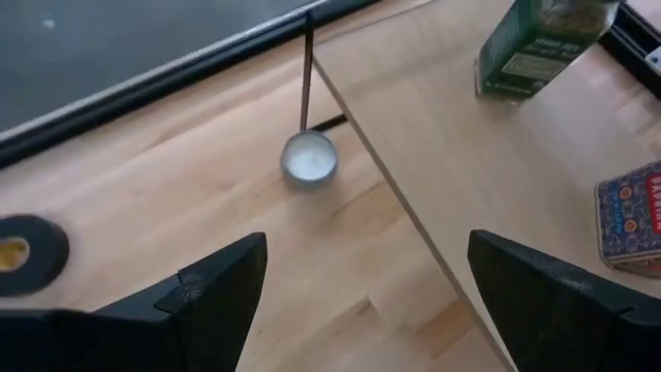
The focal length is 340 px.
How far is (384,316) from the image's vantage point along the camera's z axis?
33.7 cm

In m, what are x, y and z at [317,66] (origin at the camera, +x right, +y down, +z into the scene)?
(-0.012, -0.095, 0.261)

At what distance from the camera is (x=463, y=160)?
239 millimetres

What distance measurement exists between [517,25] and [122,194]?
0.383 metres

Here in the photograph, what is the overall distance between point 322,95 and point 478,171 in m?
0.237

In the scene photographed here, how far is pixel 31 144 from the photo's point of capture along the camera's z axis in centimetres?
34.7

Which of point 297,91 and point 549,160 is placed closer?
point 549,160

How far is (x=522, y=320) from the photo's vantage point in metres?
0.079

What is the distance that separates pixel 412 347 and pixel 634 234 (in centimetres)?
20.9

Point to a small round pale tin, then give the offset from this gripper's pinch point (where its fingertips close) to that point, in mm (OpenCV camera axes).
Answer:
(308, 160), offset (-36, -49, 247)

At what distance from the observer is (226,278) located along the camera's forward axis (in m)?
0.077

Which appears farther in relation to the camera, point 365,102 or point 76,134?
point 76,134

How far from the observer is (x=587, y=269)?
0.728 feet

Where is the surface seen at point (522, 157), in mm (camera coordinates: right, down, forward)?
(140, -23, 245)

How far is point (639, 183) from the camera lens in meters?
0.209

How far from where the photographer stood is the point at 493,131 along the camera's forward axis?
0.250 meters

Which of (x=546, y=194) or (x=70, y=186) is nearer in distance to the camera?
(x=546, y=194)

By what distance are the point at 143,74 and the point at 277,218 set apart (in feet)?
0.776
